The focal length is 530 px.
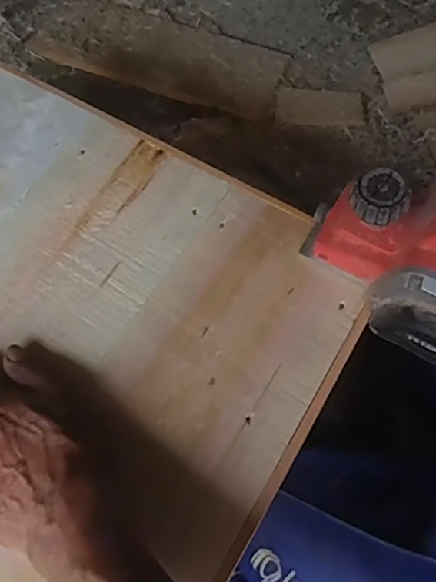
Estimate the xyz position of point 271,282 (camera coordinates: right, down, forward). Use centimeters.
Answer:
(4.6, -0.9, 44.3)

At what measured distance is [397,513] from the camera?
44.6 centimetres

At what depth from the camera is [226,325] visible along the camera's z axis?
1.419ft

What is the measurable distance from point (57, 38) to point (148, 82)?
217 mm

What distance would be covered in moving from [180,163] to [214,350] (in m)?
0.186

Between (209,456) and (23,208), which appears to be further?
(23,208)

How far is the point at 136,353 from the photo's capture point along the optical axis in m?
0.429

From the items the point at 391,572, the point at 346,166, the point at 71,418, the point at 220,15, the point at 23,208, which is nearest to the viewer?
the point at 71,418

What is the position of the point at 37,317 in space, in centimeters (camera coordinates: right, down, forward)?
(-14.8, 1.9, 45.0)

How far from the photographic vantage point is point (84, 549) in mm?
320

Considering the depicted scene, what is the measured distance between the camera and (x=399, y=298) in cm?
37.6

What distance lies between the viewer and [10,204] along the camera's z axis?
1.623 ft

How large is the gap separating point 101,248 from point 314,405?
0.224m

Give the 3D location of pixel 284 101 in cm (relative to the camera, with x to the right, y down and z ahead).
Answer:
(12.2, -34.5, 92.0)

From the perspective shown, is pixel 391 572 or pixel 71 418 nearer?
pixel 71 418

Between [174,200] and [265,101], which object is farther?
[265,101]

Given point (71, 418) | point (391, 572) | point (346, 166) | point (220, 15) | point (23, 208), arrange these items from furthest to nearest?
point (220, 15) > point (346, 166) > point (23, 208) > point (391, 572) > point (71, 418)

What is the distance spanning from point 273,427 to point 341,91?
2.446 feet

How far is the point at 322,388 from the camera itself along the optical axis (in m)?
0.411

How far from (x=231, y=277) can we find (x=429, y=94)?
27.08 inches

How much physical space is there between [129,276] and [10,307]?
0.101m

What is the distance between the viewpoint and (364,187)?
1.185 ft

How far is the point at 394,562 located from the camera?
0.425m
